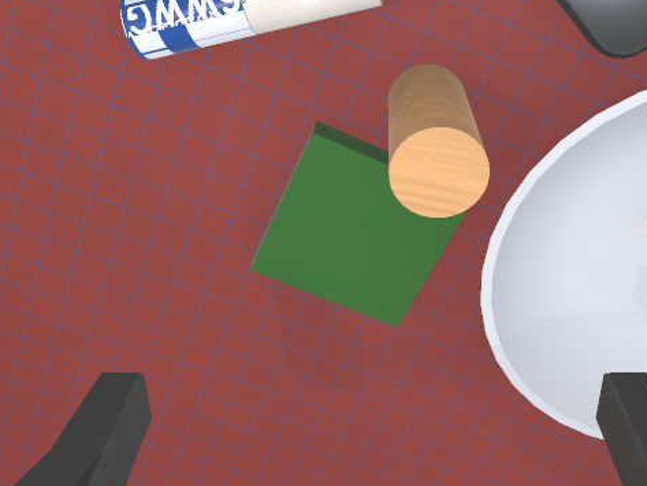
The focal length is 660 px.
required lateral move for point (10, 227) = Left.
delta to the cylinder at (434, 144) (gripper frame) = Right by 1.3 centimetres; up by 4.8 centimetres; forward by 2.5 centimetres.
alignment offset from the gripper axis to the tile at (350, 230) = Left by 0.7 centimetres; up by 0.2 centimetres.
